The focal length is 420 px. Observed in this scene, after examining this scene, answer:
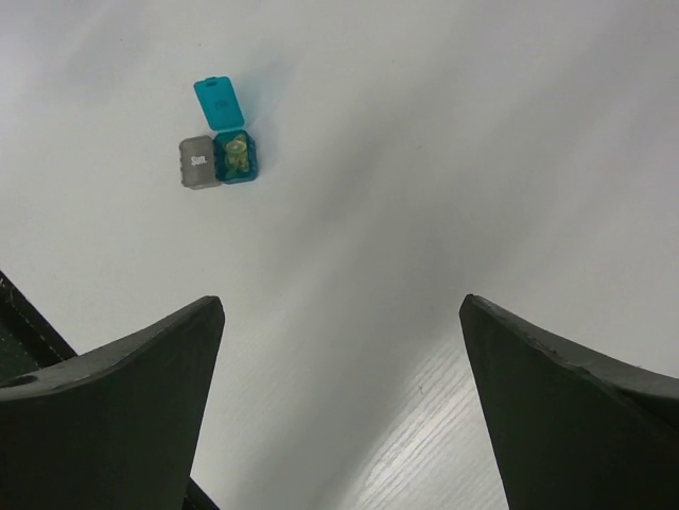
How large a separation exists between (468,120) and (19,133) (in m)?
0.396

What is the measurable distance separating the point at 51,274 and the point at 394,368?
0.305 m

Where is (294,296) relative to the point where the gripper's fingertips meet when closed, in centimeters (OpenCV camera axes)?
(-3.8, 1.4, 17.6)

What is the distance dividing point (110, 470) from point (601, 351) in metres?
0.312

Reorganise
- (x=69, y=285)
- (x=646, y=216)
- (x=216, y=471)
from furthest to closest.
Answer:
(x=69, y=285) → (x=216, y=471) → (x=646, y=216)

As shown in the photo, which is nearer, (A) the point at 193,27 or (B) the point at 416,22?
(B) the point at 416,22

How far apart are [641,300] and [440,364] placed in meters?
0.148

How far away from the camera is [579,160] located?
304 millimetres

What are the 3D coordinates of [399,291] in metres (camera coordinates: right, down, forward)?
(0.042, 0.026, 0.315)

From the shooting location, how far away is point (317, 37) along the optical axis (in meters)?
0.341

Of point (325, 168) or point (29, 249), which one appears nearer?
point (325, 168)

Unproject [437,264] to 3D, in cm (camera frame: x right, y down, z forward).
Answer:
(7.0, 0.5, 31.2)

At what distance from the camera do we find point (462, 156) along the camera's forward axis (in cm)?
31.7

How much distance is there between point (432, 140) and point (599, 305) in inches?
6.74

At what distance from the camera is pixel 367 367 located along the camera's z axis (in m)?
0.314

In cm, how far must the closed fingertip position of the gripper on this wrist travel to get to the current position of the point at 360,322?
17.1

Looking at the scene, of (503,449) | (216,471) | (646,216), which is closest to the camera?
(503,449)

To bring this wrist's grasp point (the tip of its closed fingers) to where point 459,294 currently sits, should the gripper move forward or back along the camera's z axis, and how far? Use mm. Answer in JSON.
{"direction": "forward", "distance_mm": 159}

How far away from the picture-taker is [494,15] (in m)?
0.322

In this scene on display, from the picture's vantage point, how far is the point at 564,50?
312 millimetres

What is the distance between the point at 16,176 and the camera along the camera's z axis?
1.219 ft

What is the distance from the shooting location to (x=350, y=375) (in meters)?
0.315

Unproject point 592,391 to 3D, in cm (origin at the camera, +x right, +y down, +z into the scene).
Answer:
(4.4, 2.4, 7.2)

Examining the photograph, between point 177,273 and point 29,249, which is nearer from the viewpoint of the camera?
point 177,273

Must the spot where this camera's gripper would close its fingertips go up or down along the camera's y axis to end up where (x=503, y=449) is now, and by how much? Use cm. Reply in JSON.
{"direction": "down", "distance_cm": 3.6}

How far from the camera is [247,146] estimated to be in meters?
0.322

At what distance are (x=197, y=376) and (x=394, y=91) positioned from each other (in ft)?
0.906
